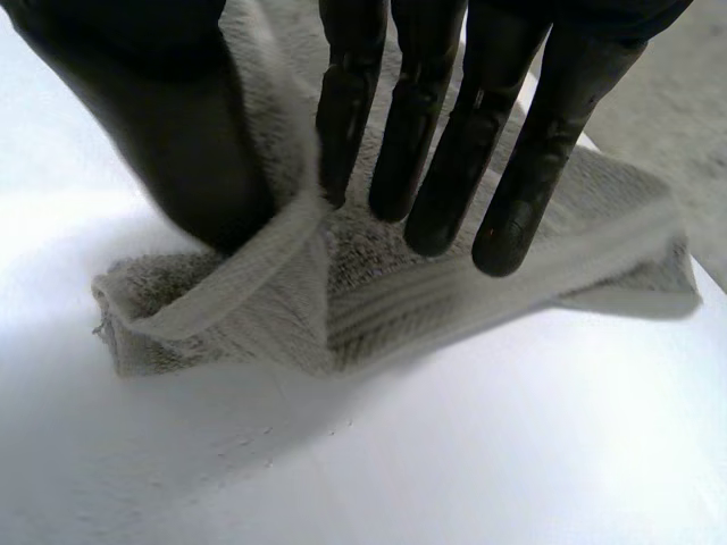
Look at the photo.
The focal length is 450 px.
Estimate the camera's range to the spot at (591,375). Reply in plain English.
The spot at (591,375) appears at a camera distance of 13.4in.
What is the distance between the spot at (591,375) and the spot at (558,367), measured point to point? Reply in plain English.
The vector from the spot at (591,375) to the spot at (558,367) has a length of 1.2in.
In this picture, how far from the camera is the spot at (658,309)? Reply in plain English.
Looking through the camera, the spot at (658,309) is about 16.3in away.
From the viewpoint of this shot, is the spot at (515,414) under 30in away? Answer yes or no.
Yes.
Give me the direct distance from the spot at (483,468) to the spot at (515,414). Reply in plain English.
Going straight from the spot at (483,468) to the spot at (515,414) covers 1.8in.
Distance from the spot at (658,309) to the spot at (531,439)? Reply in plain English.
The distance from the spot at (531,439) to the spot at (658,309) is 8.6in.
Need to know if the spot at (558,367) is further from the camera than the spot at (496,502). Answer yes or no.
Yes.
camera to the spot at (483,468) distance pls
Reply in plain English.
The spot at (483,468) has a depth from the camera of 10.5in.
